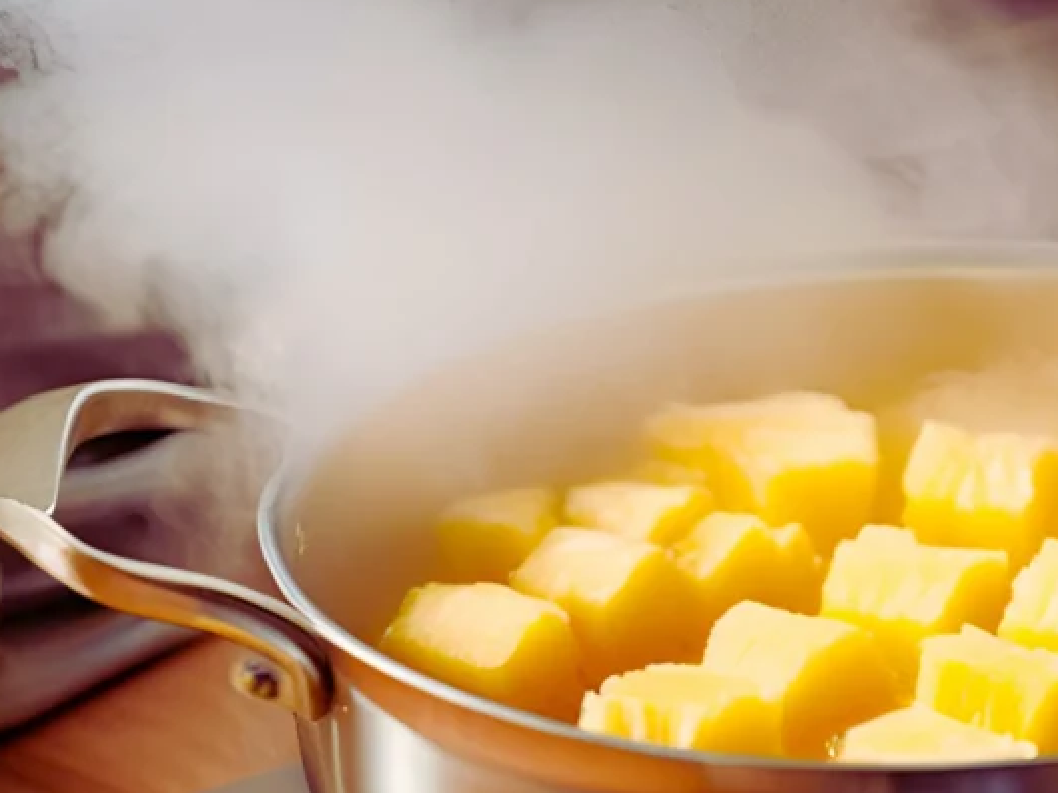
distance camera to the pineapple chunk near column 780, row 459 ... 67.3 centimetres
length estimate for the pineapple chunk near column 780, row 459 ... 4.9 centimetres
